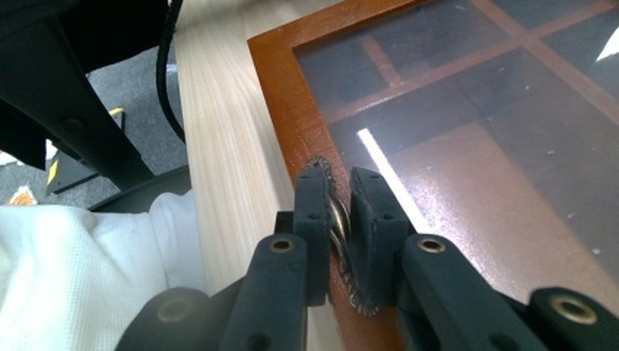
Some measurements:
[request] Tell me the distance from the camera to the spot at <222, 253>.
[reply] Roughly 197 mm
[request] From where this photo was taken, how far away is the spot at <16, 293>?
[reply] Roughly 237 mm
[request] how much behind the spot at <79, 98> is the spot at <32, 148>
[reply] Roughly 750 mm
